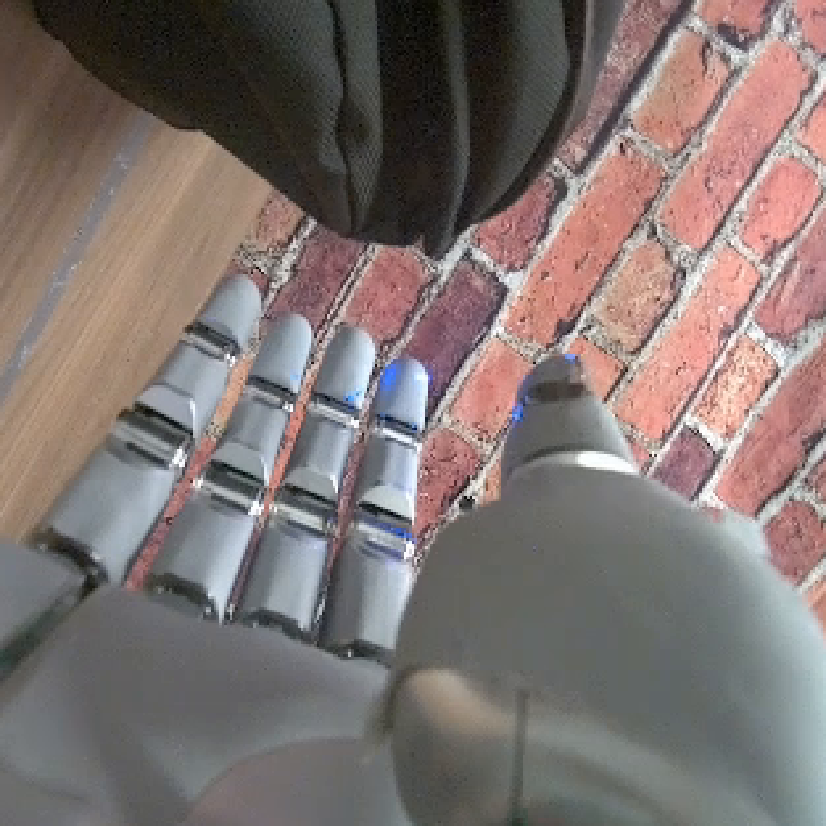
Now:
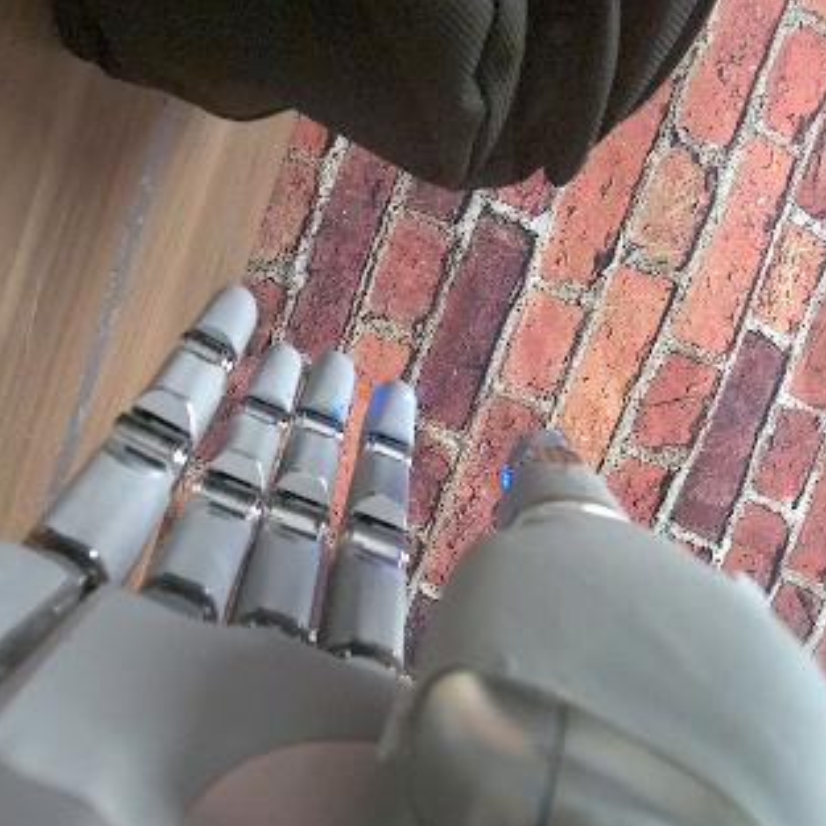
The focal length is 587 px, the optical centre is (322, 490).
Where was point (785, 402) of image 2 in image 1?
[708, 500]
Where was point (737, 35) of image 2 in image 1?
[730, 150]
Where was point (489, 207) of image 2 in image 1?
[470, 253]
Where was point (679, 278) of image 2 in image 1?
[630, 362]
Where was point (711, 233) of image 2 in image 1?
[668, 327]
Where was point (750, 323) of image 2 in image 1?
[689, 419]
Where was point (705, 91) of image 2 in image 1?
[689, 194]
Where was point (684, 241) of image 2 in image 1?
[642, 329]
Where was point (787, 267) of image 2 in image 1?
[735, 376]
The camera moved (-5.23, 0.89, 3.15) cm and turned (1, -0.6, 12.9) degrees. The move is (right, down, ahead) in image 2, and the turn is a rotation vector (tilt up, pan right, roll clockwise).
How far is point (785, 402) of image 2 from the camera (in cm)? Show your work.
In image 1: (708, 500)
Lens distortion: small
Corrected for the turn = (708, 500) rotated by (-1, 0.6, -12.9) degrees = (710, 423)
Parallax in x = 710 - 785 = -75 px
Pixels from centre = 710 - 322 = 388 px
Depth = (focal length * move right - pixels from centre * move ahead) / parallax = (587 * (-5.23) - 388 * 3.15) / (-75) = (-3070.01 - 1222.2) / (-75) = -4292.21 / (-75) = 57.2 cm
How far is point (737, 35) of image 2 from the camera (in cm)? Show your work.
In image 1: (730, 150)
Lens distortion: small, but non-square pixels can throw off triangulation
Depth by eye ~ 51.7 cm
